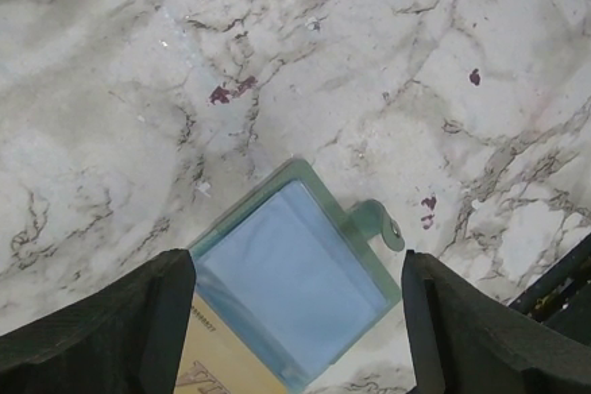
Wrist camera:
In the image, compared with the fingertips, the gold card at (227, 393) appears lower.
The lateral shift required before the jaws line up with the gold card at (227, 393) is 1.6 in to the left.
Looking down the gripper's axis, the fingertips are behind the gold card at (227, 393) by 0.6 in.
